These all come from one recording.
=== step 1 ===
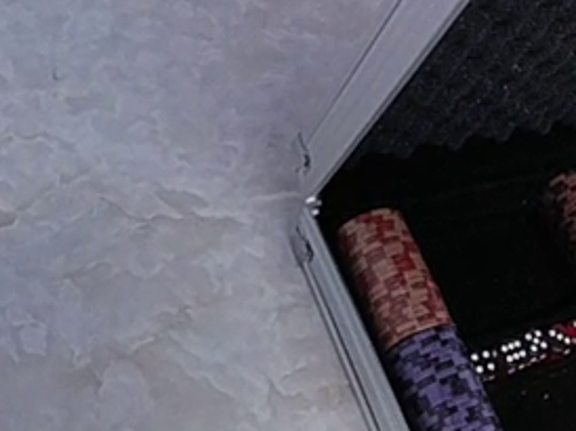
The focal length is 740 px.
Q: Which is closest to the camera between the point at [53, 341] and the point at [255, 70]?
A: the point at [53, 341]
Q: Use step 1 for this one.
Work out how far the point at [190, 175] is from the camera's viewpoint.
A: 16.4 inches
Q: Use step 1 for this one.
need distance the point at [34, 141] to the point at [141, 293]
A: 4.5 inches
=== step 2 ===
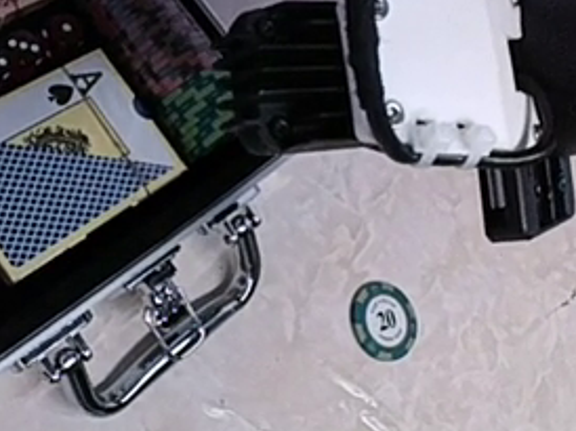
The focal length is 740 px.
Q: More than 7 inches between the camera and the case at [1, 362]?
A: yes
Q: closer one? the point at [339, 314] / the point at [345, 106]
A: the point at [345, 106]
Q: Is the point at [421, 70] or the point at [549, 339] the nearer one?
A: the point at [421, 70]
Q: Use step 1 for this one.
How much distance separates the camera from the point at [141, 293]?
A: 14.4 inches
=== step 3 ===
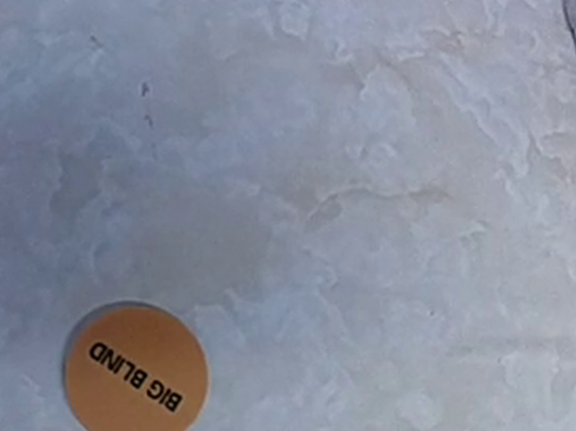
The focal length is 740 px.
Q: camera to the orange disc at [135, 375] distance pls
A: 9.6 inches
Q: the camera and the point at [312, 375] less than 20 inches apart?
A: yes
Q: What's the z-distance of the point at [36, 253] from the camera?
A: 9.7 inches
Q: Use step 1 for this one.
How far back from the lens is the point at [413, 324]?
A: 13.4 inches
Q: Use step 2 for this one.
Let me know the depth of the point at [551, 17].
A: 8.0 inches
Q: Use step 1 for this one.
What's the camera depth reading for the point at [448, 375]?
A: 12.9 inches
